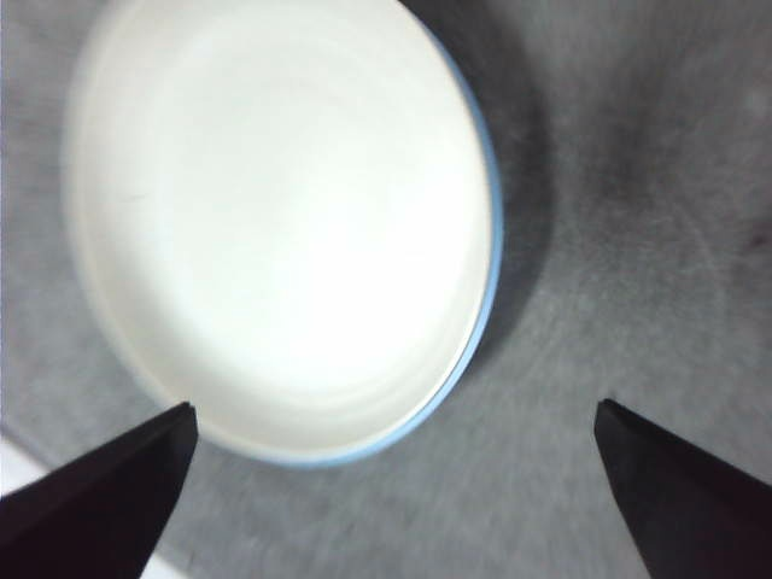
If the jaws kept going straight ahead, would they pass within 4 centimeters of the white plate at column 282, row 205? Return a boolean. False
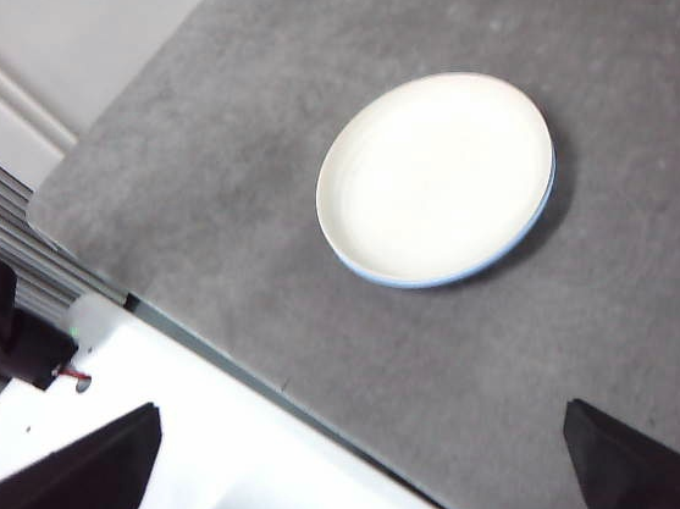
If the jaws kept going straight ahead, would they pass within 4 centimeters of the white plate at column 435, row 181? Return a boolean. False
